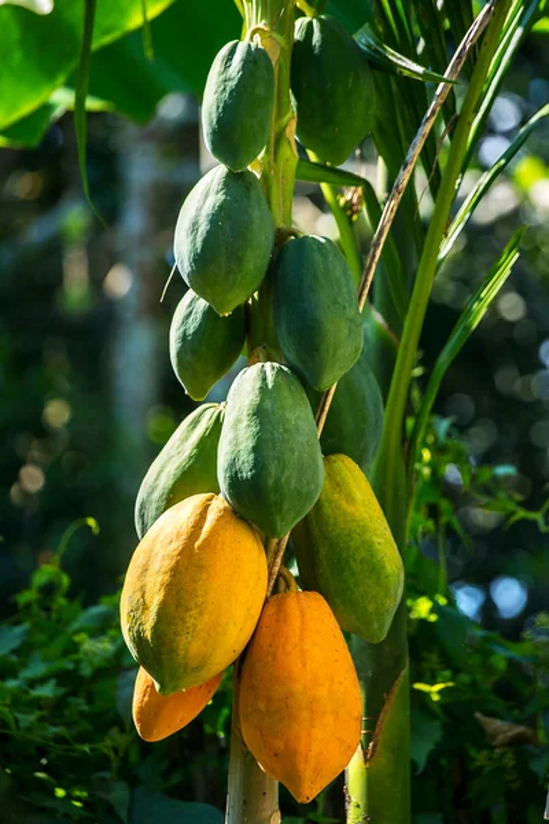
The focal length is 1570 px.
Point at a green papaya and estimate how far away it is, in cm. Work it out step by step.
Position in the image: (350, 552)
Opposite edges: (328, 456), (372, 643)
Size in the image = sqrt((372 - 328)^2 + (643 - 456)^2) = 192 px
True size: about 18.6 cm
Distance = focal length * true size / size in the image = 1570 * 18.6 / 192 = 152.1 cm
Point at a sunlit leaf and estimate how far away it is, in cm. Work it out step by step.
Position in the image: (461, 337)
Opposite edges: (409, 482), (522, 227)
Size in the image = sqrt((522 - 409)^2 + (482 - 227)^2) = 279 px
True size: about 31.6 cm
Distance = focal length * true size / size in the image = 1570 * 31.6 / 279 = 177.8 cm
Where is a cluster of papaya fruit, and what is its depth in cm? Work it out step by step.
Position in the image: (264, 449)
Opposite edges: (264, 768), (302, 21)
Size in the image = sqrt((302 - 264)^2 + (768 - 21)^2) = 748 px
True size: about 70.1 cm
Distance = focal length * true size / size in the image = 1570 * 70.1 / 748 = 147.1 cm
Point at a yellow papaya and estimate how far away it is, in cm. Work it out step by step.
Position in the image: (299, 694)
Opposite edges: (294, 592), (308, 801)
Size in the image = sqrt((308 - 294)^2 + (801 - 592)^2) = 209 px
True size: about 19.2 cm
Distance = focal length * true size / size in the image = 1570 * 19.2 / 209 = 144.2 cm
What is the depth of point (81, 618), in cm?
209.3
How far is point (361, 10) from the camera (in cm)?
191.9
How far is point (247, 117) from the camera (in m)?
1.49
